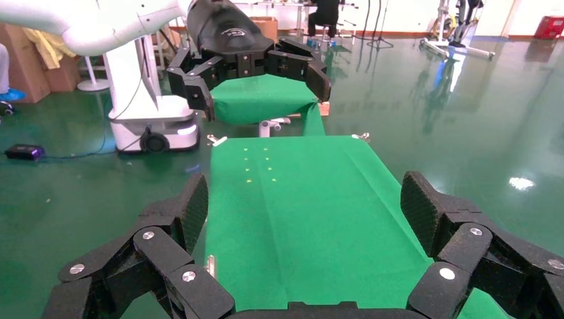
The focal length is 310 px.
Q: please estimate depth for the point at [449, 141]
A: 7.5 ft, roughly.
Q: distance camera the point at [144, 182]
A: It's roughly 5.7 ft from the lens.
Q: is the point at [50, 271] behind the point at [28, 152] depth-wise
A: No.
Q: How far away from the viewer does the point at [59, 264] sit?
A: It's about 4.2 ft away.
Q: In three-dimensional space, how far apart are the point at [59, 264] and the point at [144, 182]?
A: About 1.9 ft, straight-line.
